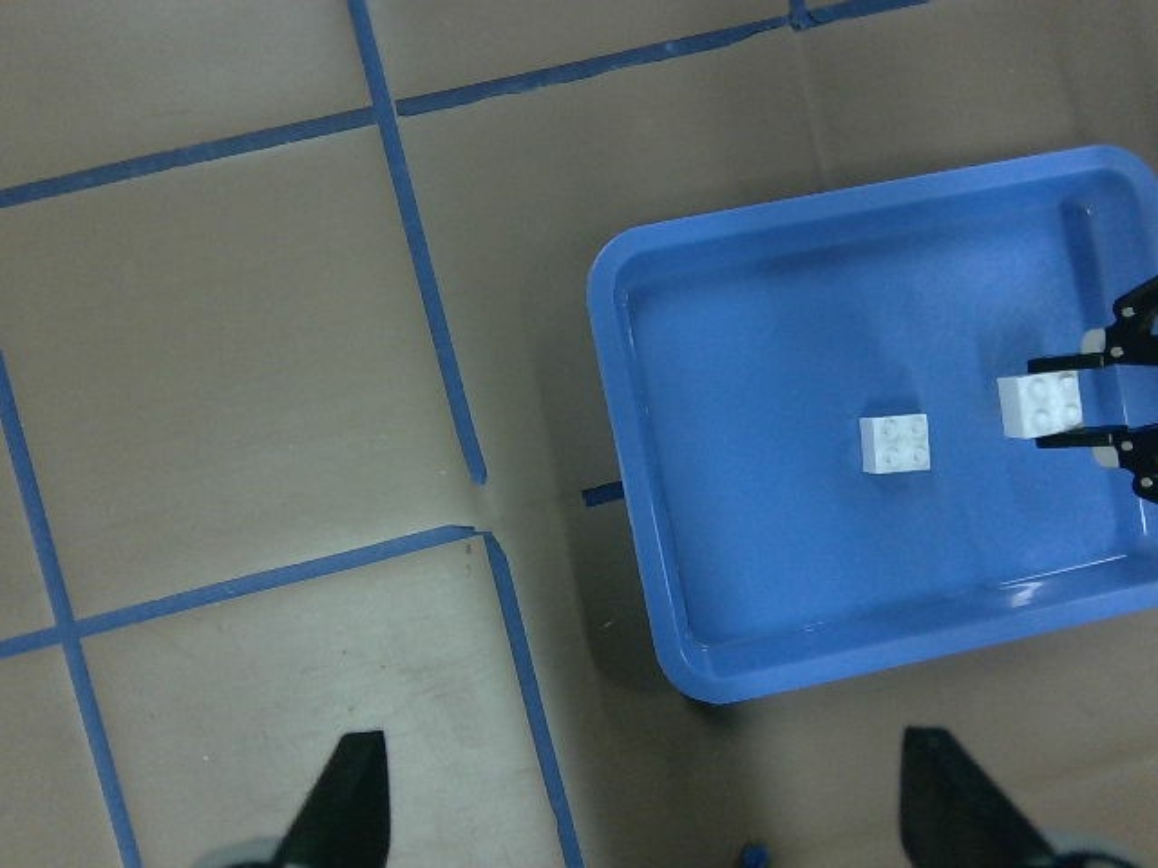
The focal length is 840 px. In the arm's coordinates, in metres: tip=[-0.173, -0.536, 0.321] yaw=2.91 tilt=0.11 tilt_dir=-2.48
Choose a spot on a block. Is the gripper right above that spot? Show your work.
Block: at (894, 442)
Where the gripper would land: (568, 524)
Offset right in the picture ≈ 0.185 m
Offset up in the picture ≈ 0.047 m
Picture right, in the arm's axes = (cos(yaw), sin(yaw)) = (cos(2.91), sin(2.91)) = (-0.973, 0.230)
Picture up, in the arm's axes = (-sin(yaw), cos(yaw)) = (-0.230, -0.973)
Move = offset right * picture right + offset up * picture up = 0.185 * (-0.973, 0.230) + 0.047 * (-0.230, -0.973) = (-0.191, -0.003) m
New position = tip + move = (-0.173, -0.536) + (-0.191, -0.003) = (-0.364, -0.539) m
Length of the move = sqrt((-0.191)^2 + (-0.003)^2) = 0.191 m
Lined up (within 0.02 m)? 0.191 >= 0.02, so no
